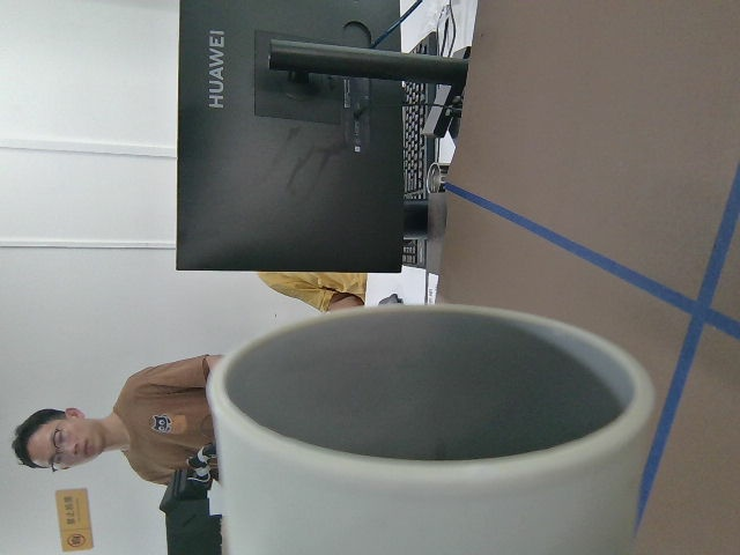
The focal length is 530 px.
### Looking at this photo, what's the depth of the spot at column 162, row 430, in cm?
193.3 centimetres

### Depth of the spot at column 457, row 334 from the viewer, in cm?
14.3 centimetres

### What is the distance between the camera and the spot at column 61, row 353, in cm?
254.2 centimetres

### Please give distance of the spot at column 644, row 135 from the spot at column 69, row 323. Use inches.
105.8 inches

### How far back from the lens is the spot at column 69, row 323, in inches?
98.7 inches

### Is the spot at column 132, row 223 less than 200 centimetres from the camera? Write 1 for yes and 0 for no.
0

